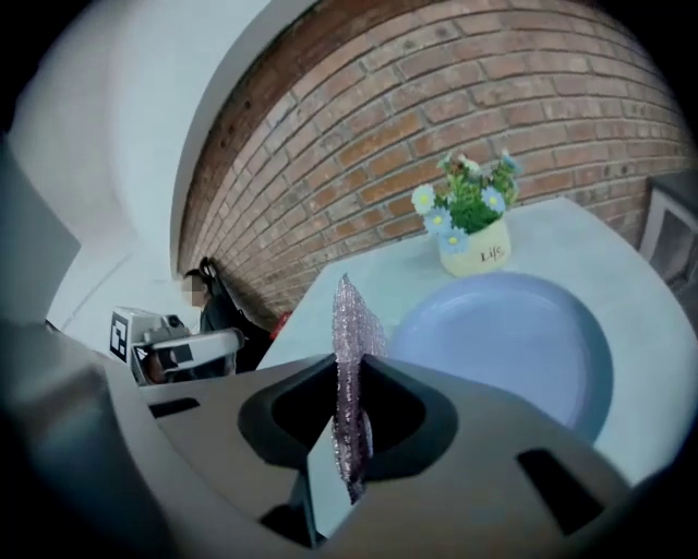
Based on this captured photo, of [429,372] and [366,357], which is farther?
[366,357]

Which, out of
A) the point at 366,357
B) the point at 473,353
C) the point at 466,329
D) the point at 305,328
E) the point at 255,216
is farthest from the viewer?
the point at 255,216

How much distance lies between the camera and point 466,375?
14.5 centimetres

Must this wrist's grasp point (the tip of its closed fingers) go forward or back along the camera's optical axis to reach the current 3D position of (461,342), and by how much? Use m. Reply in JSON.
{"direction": "forward", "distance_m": 0.073}

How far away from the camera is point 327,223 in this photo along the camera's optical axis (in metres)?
0.527

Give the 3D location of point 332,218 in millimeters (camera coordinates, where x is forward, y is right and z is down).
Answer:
(512, -62, -187)

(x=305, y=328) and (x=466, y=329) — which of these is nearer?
(x=466, y=329)

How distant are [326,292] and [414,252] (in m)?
0.264

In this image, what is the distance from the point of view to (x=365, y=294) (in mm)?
369

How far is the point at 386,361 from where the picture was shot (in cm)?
9.0

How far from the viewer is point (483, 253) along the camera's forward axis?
20.8 centimetres

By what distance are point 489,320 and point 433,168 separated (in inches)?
13.89

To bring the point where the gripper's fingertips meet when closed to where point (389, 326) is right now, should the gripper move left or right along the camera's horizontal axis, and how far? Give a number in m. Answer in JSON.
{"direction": "right", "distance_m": 0.071}

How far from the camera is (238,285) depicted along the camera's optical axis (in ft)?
3.511

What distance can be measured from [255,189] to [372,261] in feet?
1.649

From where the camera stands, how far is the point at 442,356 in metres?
0.181

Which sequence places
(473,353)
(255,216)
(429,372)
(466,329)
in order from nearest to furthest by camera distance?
1. (429,372)
2. (473,353)
3. (466,329)
4. (255,216)

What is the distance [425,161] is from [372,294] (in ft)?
1.119

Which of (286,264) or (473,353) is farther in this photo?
(286,264)

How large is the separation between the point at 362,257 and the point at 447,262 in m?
0.295

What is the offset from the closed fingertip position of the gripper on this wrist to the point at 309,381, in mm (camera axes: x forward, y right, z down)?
(-36, -13, -2)

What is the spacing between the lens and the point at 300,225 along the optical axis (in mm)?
568

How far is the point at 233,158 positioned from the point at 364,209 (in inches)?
20.82

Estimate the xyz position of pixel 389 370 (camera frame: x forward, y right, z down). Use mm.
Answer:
(79, 20, 49)

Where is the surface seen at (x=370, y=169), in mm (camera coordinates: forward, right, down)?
(382, 49, -277)

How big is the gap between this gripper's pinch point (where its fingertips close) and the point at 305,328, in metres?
0.305

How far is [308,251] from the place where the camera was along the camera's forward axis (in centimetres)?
63.8
